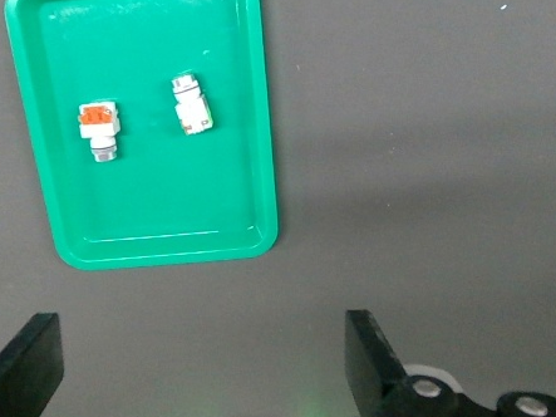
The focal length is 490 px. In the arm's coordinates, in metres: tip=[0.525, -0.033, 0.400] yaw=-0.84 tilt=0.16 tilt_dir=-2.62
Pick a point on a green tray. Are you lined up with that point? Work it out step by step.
Green tray: pixel (146, 206)
Going straight down, the gripper lands at: (238, 128)
Offset right in the image ≈ -0.112 m
Offset up in the image ≈ -0.095 m
Image right, in the arm's axes = (cos(yaw), sin(yaw)) = (cos(-0.84), sin(-0.84)) = (0.667, -0.745)
Image up, in the arm's axes = (-sin(yaw), cos(yaw)) = (0.745, 0.667)
Move = offset right × image right + offset up × image up = -0.112 × (0.667, -0.745) + (-0.095) × (0.745, 0.667) = (-0.145, 0.020) m
New position = tip + move = (0.525, -0.033) + (-0.145, 0.020) = (0.380, -0.013) m
Distance to move = √((-0.145)² + 0.020²) = 0.146 m
Lined up (within 0.02 m)? 0.146 ≥ 0.02, so no
